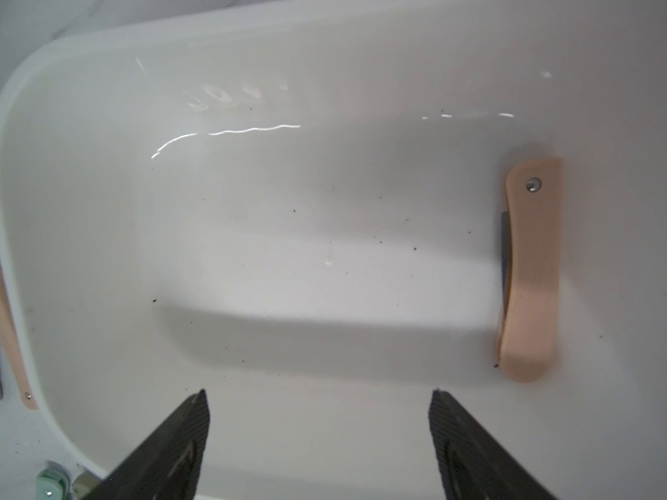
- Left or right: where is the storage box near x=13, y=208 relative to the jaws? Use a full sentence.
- From the hand's current position, the storage box near x=13, y=208 is to the left.
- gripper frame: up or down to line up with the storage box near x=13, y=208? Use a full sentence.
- To aim directly at the storage box near x=13, y=208, the end effector must shift, in its own frame, up.
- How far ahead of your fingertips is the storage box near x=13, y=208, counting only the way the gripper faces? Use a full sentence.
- The fingertips would draw level with the storage box near x=13, y=208 after a forward move of 0.043 m.
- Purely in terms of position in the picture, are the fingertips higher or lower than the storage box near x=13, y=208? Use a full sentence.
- The fingertips are lower in the picture.
